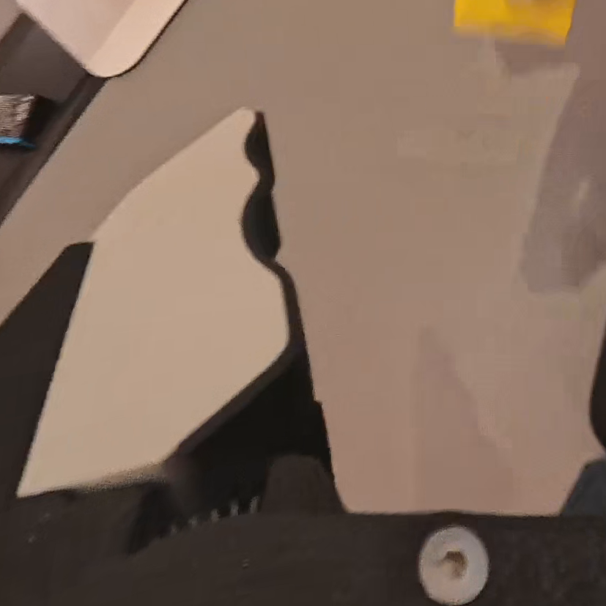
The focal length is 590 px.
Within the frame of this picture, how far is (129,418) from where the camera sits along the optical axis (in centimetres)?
7.6

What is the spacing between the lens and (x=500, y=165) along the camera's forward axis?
0.28m

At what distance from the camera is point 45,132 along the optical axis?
460mm

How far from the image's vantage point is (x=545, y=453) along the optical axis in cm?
26.9

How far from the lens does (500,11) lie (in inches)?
4.20

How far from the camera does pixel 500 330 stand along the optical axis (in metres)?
0.28

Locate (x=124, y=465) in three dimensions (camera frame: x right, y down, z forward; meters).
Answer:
(-0.016, 0.015, 0.072)

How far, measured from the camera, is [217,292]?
87 mm

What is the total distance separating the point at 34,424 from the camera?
0.08m

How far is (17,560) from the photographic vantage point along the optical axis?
6.8cm

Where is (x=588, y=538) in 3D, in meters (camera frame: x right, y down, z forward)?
(0.025, 0.020, 0.053)
